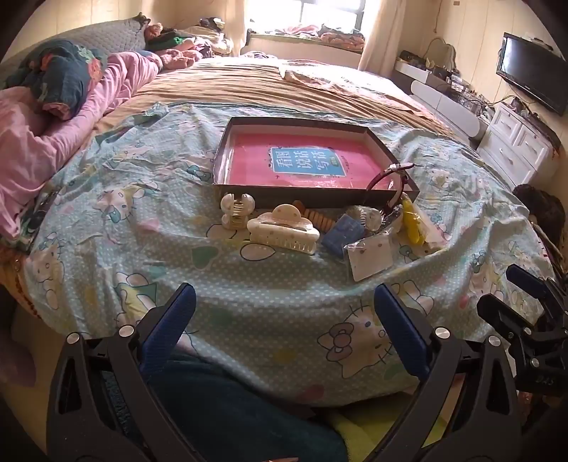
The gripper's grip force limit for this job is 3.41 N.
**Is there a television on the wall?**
Yes, a television is mounted on the wall.

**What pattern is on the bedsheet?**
The bedsheet has a cartoon animal print.

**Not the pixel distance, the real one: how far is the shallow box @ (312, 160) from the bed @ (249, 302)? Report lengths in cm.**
approximately 26.7 centimetres

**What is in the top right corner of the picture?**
A flat-screen television.

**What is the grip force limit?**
The grip force limit is 3.41 N.

